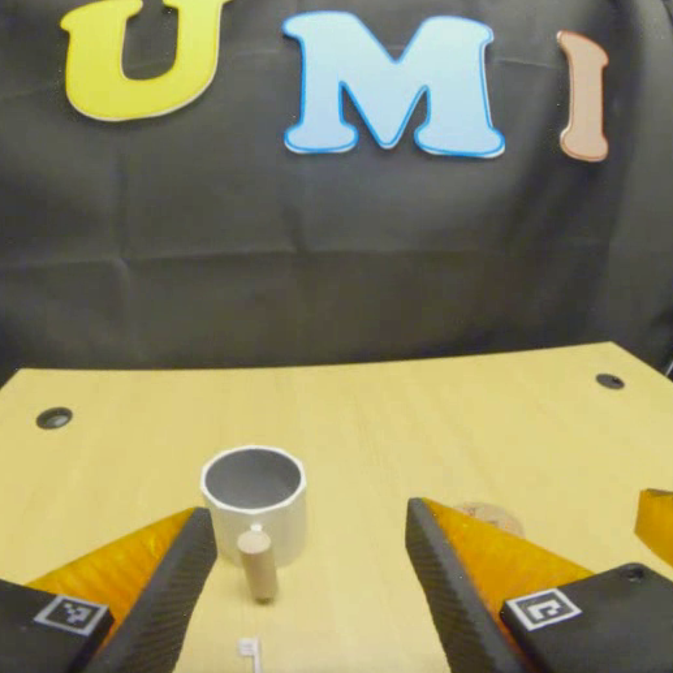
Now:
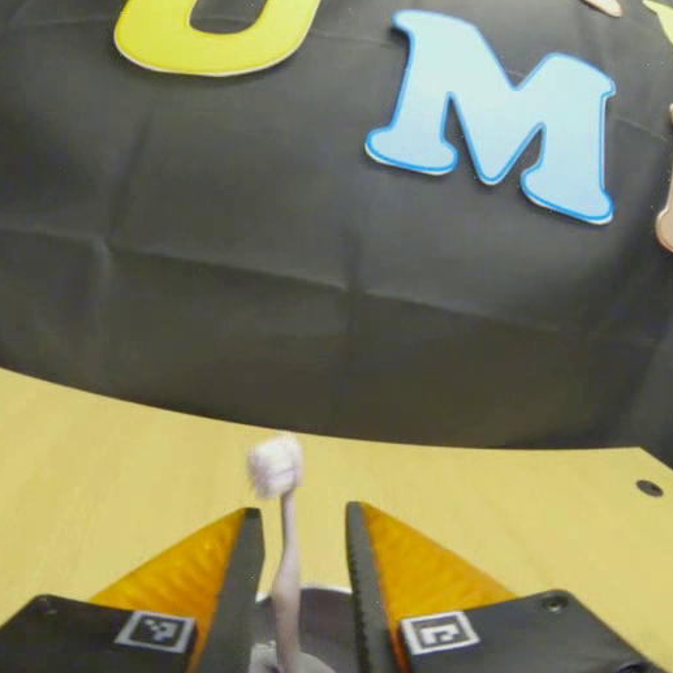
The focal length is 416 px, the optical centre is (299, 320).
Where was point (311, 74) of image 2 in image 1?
[231, 93]
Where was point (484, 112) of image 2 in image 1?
[374, 90]
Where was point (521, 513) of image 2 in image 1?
[462, 403]
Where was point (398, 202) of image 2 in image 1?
[319, 180]
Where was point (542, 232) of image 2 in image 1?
[444, 175]
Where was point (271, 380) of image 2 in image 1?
[262, 329]
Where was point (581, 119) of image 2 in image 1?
[462, 71]
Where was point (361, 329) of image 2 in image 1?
[317, 280]
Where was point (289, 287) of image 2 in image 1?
[256, 260]
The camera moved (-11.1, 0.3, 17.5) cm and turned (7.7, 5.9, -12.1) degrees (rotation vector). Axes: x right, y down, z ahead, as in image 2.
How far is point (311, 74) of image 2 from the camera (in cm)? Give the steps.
Same point in image 1: (231, 93)
Lens distortion: too large to triangulate
Depth ≈ 43.3 cm
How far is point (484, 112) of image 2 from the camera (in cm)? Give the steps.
Same point in image 1: (374, 90)
Lens distortion: too large to triangulate
Depth ≈ 44.4 cm
